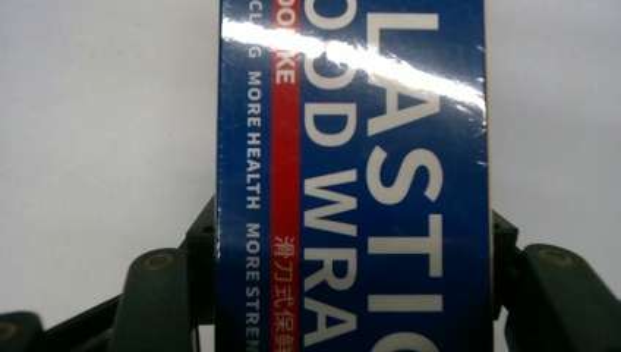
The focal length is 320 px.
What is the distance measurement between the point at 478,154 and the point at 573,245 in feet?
0.309

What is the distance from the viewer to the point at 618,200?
4.53 inches

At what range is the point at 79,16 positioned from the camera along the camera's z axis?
0.370 feet

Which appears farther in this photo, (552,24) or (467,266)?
(552,24)

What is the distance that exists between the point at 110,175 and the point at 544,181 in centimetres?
15.5

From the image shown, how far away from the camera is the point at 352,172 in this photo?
5.4cm

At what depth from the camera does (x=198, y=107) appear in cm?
11.2

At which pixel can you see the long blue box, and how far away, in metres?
(352, 176), 0.054 metres

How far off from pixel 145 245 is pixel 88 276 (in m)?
0.022

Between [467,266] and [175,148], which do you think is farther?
[175,148]

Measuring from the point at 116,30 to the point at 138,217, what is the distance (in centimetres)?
6.7

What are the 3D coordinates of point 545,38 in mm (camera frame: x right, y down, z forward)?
(87, -51, 116)

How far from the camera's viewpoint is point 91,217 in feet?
0.361

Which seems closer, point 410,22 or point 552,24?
point 410,22

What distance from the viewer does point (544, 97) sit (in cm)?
11.5

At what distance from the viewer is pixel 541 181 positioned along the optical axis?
0.114 metres

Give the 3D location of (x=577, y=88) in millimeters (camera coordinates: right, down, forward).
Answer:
(99, -32, 116)

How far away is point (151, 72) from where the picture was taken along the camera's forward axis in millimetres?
113
